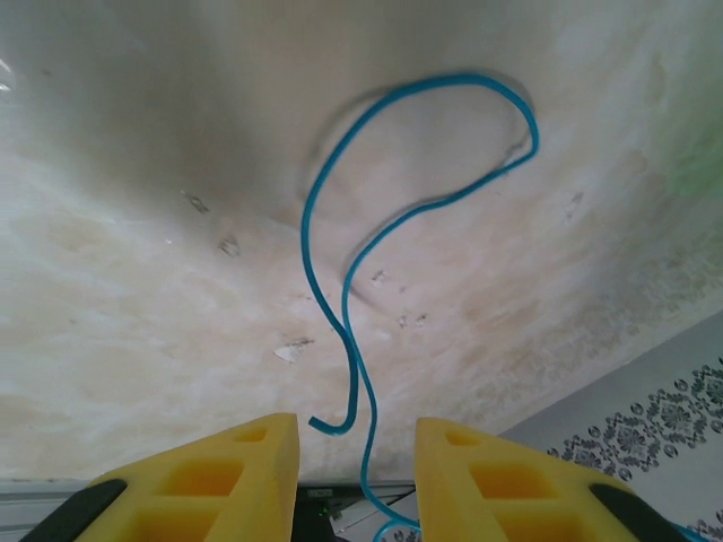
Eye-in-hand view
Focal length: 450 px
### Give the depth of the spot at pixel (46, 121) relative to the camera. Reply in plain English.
It's roughly 7.0 cm from the lens.

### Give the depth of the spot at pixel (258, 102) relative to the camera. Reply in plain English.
It's roughly 8.2 cm from the lens.

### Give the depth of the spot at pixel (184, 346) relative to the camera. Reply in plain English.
It's roughly 13.2 cm from the lens.

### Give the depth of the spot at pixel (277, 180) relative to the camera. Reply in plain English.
It's roughly 9.8 cm from the lens.

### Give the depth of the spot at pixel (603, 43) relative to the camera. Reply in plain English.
It's roughly 10.5 cm from the lens.

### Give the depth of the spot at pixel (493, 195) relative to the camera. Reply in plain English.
It's roughly 13.6 cm from the lens.

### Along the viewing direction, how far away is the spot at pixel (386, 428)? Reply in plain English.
30.0 cm or so.

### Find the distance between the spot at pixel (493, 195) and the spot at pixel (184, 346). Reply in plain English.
It's about 10.4 cm.

